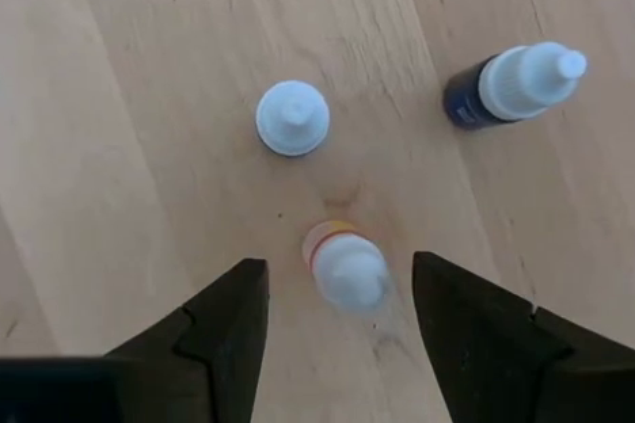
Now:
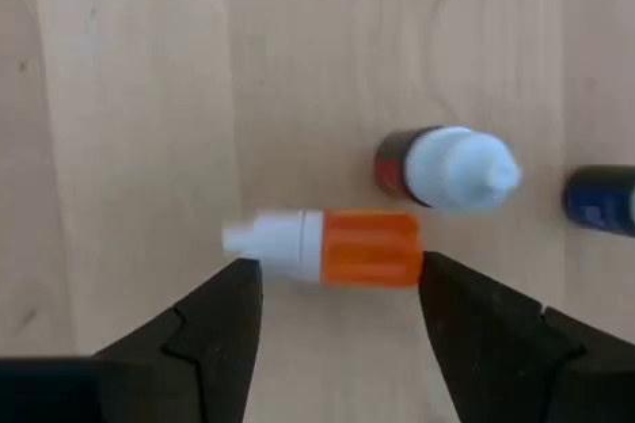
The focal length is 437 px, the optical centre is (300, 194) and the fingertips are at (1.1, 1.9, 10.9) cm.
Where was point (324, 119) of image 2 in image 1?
[207, 99]
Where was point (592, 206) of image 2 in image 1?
[461, 108]
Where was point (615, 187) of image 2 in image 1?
[468, 85]
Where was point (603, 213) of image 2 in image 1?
[468, 111]
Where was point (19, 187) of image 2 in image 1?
out of view
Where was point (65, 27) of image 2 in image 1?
out of view
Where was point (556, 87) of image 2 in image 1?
[409, 9]
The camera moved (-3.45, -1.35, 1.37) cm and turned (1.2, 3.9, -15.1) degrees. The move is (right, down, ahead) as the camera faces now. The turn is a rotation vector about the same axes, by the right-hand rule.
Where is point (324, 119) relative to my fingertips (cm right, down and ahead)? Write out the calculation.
Match in image 1: (207, 99)
Lens distortion: small
With the camera's turn undone = (207, 99) rotated by (-1.2, -3.9, 15.1) degrees = (204, 82)
Parallax in x = 204 - 324 = -120 px
Pixels from centre = 204 - 300 = -96 px
Depth = (focal length · move right - pixels from centre · move ahead) / parallax = (437 · (-3.45) - (-96) · 1.37) / (-120) = (-1507.65 - (-131.52)) / (-120) = -1376.13 / (-120) = 11.5 cm
Right of the camera = (x - centre x) · depth / focal length = (324 - 300) · 11.5 / 437 = 0.6 cm
Down from the camera = (y - centre y) · depth / focal length = (119 - 194) · 11.5 / 437 = -2.0 cm
Offset = (right, down, depth) - fingertips = (0.6, -2.0, 11.5) - (1.1, 1.9, 10.9) = (-0.5, -3.9, 0.6) cm
Between the fingers? no
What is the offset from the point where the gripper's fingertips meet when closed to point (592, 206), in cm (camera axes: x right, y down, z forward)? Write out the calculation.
Match in image 1: (461, 108)
Lens distortion: small
With the camera's turn undone = (461, 108) rotated by (-1.2, -3.9, 15.1) degrees = (443, 159)
Parallax in x = 443 - 592 = -149 px
Pixels from centre = 443 - 300 = 143 px
Depth = (focal length · move right - pixels from centre · move ahead) / parallax = (437 · (-3.45) - 143 · 1.37) / (-149) = (-1507.65 - 195.91) / (-149) = -1703.56 / (-149) = 11.4 cm
Right of the camera = (x - centre x) · depth / focal length = (592 - 300) · 11.4 / 437 = 7.6 cm
Down from the camera = (y - centre y) · depth / focal length = (206 - 194) · 11.4 / 437 = 0.3 cm
Offset = (right, down, depth) - fingertips = (7.6, 0.3, 11.4) - (1.1, 1.9, 10.9) = (6.5, -1.6, 0.5) cm
Between the fingers? no
